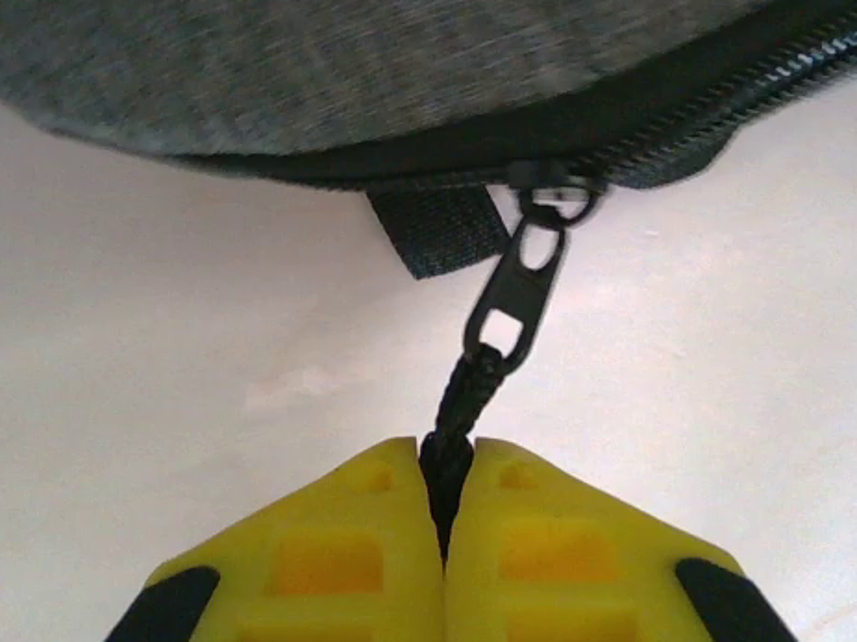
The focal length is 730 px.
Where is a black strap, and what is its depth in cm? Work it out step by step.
Location: (445, 230)
Endpoints: (391, 239), (493, 206)
Size in the image = √((493 - 391)² + (239 - 206)²) = 107 px
Real size ≈ 2.4 cm
Depth = focal length × real size / size in the image = 730 × 2.4 / 107 = 16.4 cm
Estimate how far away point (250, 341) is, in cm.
16.7
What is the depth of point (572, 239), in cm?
17.6
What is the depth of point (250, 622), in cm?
5.7
